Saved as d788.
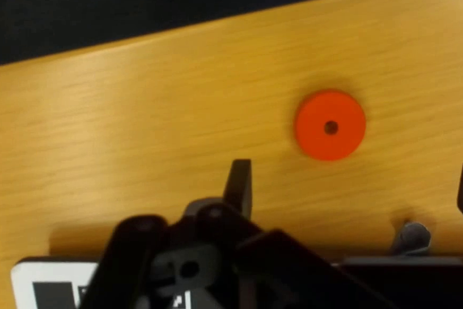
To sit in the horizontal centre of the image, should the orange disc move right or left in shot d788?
left
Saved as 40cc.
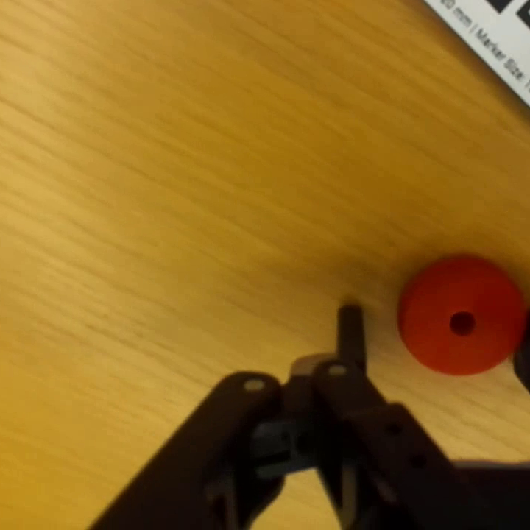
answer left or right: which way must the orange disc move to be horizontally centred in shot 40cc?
left
